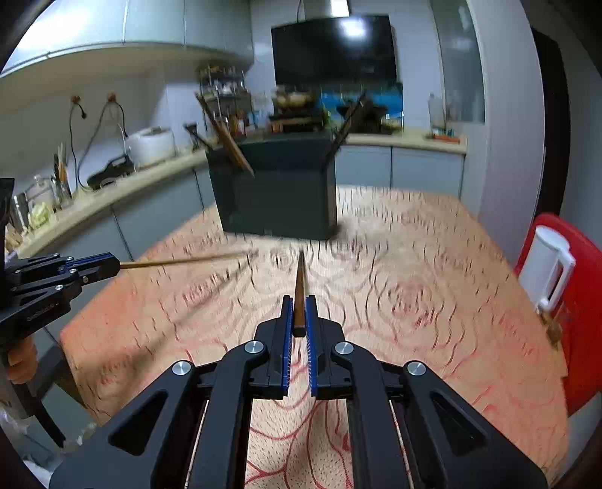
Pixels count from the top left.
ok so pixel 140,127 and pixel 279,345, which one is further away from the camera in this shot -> Pixel 140,127
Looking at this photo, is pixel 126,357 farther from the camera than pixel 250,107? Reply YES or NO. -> NO
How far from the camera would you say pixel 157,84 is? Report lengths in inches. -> 38.0 inches
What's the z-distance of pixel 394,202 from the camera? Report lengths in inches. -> 19.5 inches
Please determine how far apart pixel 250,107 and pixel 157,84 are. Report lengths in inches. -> 31.9 inches
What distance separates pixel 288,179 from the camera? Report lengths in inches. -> 13.0 inches
